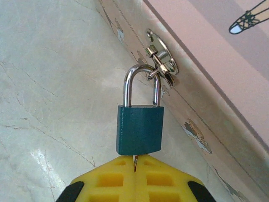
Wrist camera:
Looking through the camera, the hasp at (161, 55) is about seven centimetres away.
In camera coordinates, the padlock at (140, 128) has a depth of eight centimetres.
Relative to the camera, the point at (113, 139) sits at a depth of fourteen centimetres.
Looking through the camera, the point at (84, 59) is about sixteen centimetres away.
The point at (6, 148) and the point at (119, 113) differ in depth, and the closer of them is the point at (119, 113).
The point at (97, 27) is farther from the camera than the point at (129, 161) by eight centimetres.
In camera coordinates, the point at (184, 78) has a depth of seven centimetres.
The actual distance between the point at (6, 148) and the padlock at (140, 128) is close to thirteen centimetres.
